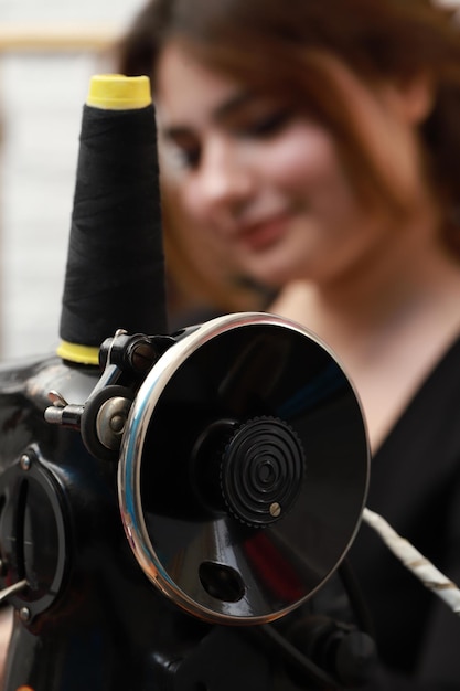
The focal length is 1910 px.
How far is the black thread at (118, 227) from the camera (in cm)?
88.2
